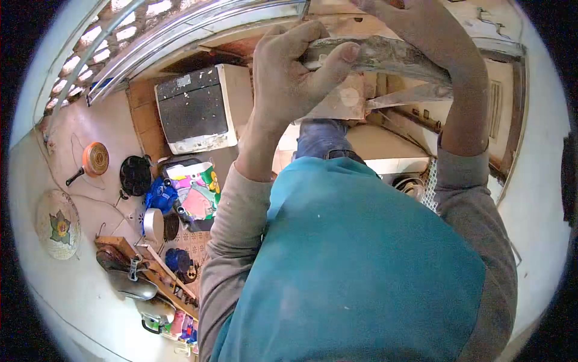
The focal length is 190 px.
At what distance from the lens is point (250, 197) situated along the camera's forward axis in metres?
0.23

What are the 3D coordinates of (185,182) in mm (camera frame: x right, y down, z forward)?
(-806, 26, 1214)

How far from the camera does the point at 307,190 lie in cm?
30.0

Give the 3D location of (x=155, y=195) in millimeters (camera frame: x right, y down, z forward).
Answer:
(-986, 113, 1048)

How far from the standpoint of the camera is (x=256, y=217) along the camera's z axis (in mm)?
239

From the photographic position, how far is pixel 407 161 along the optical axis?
124.7 centimetres

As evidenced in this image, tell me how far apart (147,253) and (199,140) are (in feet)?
2.70

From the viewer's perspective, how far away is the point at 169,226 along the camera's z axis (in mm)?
1201

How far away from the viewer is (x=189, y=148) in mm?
1143

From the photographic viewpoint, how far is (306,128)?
0.63 metres

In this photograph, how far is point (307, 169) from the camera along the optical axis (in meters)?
0.36

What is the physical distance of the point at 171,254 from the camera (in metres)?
1.15

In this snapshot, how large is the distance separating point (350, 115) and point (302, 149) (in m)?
0.23

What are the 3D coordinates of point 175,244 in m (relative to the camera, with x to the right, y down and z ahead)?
(-0.981, 0.538, 1.248)

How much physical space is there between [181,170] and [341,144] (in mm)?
1160
